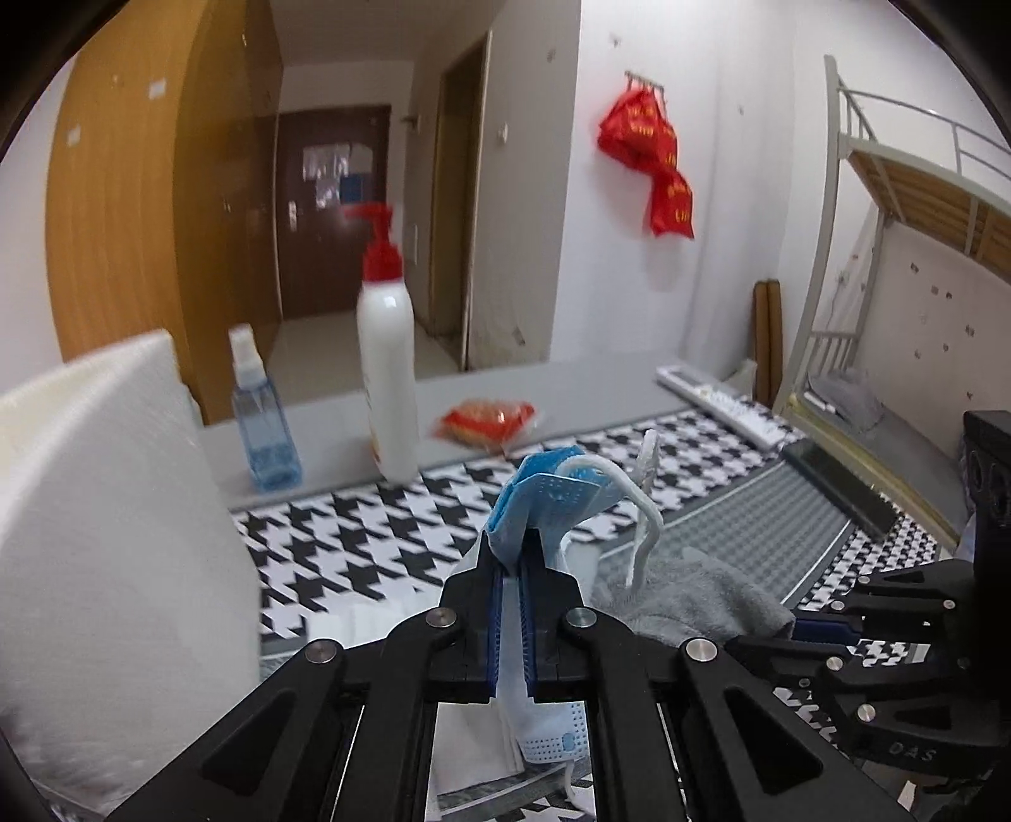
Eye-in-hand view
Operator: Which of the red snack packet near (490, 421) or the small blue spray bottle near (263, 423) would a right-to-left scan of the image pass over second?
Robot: The small blue spray bottle.
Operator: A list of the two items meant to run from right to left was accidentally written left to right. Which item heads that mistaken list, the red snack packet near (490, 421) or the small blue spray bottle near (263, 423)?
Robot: The small blue spray bottle.
